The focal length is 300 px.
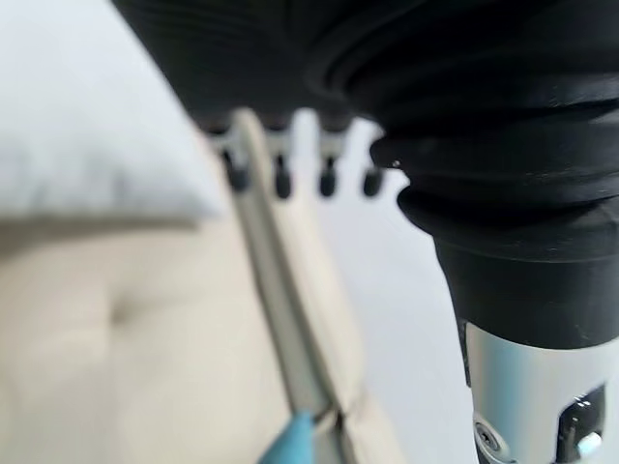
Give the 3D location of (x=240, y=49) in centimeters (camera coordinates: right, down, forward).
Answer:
(-1.7, -4.5, 6.8)

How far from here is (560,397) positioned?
3.44 inches

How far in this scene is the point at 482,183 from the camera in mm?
65

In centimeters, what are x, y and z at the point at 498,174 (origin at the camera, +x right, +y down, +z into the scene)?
(3.5, -1.4, 5.9)

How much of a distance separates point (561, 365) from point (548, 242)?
0.043m

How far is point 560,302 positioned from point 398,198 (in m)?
0.047

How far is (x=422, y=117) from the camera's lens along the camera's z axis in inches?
2.43

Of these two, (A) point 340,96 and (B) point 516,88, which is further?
(A) point 340,96

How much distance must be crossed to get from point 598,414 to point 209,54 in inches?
5.81

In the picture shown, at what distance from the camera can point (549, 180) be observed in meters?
0.058

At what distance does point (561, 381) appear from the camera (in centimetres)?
8.4

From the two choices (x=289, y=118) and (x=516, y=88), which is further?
(x=289, y=118)

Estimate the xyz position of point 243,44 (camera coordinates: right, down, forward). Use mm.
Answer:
(-16, -45, 67)

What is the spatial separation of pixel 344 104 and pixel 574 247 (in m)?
0.062

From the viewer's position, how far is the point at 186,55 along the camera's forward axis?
0.239 ft

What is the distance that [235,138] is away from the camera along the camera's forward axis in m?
0.116

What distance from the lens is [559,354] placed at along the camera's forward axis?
3.19 inches

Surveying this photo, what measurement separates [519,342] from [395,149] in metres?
0.064

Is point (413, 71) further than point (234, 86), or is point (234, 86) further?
point (234, 86)

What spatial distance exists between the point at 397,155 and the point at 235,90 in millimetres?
47

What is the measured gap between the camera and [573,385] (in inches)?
3.31
